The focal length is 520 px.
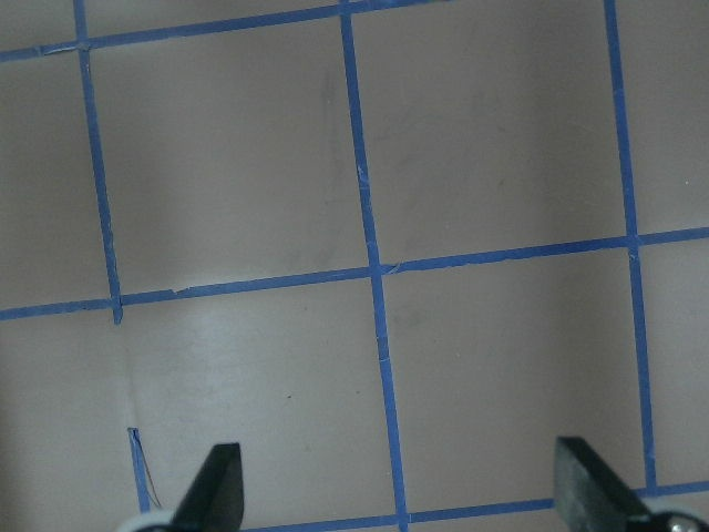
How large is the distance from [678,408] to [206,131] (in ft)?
1.68

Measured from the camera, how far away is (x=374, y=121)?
1.553 feet

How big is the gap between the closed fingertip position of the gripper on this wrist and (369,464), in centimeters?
35.9

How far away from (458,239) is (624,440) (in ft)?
0.81

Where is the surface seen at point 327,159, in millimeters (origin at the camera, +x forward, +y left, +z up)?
(477, 27, 99)

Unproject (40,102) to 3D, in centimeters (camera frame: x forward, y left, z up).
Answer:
(47.9, 29.5, 15.3)

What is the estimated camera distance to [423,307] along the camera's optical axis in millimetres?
483

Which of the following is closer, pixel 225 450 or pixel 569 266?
pixel 225 450

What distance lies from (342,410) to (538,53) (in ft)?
1.23

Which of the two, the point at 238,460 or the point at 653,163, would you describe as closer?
the point at 238,460

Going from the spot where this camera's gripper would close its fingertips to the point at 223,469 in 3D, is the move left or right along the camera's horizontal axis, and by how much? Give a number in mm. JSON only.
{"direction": "left", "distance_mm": 45}

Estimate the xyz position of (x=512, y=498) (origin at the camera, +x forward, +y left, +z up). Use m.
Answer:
(0.492, -0.149, -0.222)

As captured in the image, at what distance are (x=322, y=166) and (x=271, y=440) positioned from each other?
264 mm

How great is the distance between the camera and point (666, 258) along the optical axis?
0.47m

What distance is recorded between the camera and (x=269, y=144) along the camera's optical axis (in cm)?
47.7

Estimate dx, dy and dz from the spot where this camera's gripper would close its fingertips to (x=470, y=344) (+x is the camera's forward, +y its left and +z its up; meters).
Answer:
(0.324, -0.095, -0.016)

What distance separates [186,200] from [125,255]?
0.08 m

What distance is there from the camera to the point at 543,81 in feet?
1.53

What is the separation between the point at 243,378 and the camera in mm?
491

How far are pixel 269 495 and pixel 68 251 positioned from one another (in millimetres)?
303

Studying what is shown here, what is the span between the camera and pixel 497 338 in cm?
48.3

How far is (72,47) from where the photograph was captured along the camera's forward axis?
1.559 ft

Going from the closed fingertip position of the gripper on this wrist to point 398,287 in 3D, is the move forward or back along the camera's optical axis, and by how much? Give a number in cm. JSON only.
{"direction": "forward", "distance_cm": 32.2}

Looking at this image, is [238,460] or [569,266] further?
[569,266]

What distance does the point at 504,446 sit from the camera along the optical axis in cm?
48.9
